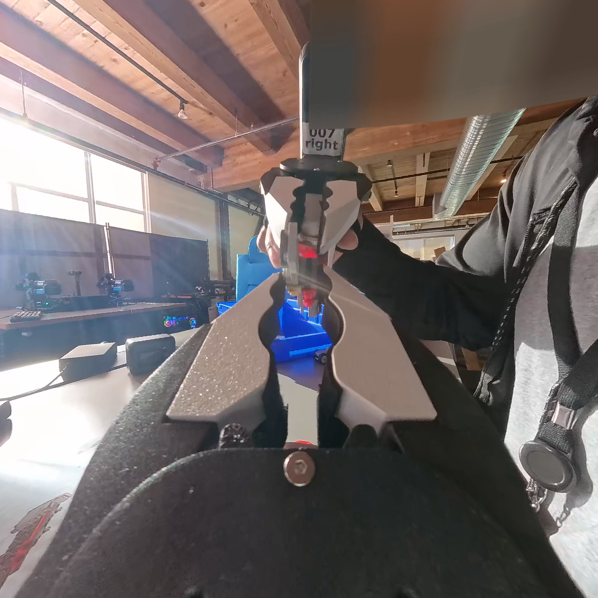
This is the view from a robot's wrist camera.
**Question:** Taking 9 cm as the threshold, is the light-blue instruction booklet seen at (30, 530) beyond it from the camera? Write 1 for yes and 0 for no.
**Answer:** 1

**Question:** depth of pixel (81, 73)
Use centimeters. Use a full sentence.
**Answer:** In this image, the depth of pixel (81, 73) is roughly 280.9 cm.

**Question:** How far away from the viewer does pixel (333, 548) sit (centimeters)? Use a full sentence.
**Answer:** Pixel (333, 548) has a depth from the camera of 4.1 cm.

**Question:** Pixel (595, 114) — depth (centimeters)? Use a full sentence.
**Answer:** The estimated depth of pixel (595, 114) from the camera is 20.6 cm.

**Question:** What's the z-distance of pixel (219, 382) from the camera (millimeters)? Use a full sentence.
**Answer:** Pixel (219, 382) appears at a camera distance of 72 mm.

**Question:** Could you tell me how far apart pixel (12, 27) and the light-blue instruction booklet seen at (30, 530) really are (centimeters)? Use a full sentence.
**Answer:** The vector from pixel (12, 27) to the light-blue instruction booklet seen at (30, 530) has a length of 425.0 cm.

